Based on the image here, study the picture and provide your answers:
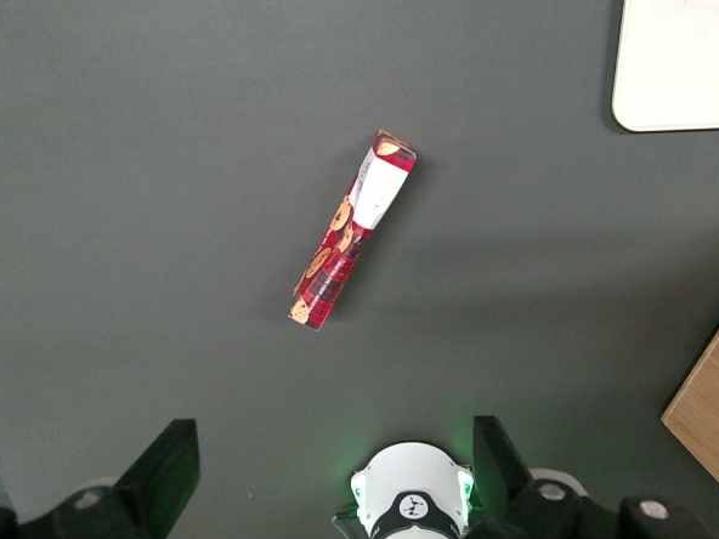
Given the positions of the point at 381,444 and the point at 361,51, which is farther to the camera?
the point at 381,444

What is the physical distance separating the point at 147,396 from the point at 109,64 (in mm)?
453

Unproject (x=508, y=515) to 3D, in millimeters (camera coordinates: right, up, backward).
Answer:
(31, -51, -97)

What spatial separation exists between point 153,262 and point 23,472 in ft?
1.46

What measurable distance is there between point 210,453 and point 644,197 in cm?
70.8

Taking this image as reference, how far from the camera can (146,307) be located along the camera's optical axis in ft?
2.13

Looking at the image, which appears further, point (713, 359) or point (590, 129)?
point (713, 359)

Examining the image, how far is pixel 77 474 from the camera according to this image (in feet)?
2.48

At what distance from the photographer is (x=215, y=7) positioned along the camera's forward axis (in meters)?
0.52

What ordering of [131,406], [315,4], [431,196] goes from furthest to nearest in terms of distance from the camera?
[131,406], [431,196], [315,4]

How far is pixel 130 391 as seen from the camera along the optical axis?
698 mm

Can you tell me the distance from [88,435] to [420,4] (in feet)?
2.50

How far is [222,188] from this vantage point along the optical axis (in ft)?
1.94

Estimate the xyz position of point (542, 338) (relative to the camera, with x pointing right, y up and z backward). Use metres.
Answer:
(0.251, -0.094, -0.641)

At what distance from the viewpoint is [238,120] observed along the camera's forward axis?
0.56 metres

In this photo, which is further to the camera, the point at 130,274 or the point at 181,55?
the point at 130,274

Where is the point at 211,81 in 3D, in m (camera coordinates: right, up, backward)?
(-0.172, 0.219, -0.549)

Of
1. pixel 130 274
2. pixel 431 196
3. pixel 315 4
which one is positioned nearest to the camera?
pixel 315 4

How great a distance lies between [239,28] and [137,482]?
1.744ft

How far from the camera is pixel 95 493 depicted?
10.6 cm

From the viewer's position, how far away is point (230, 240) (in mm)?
614

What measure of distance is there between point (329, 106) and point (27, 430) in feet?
2.21

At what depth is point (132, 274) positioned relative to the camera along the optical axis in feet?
2.08
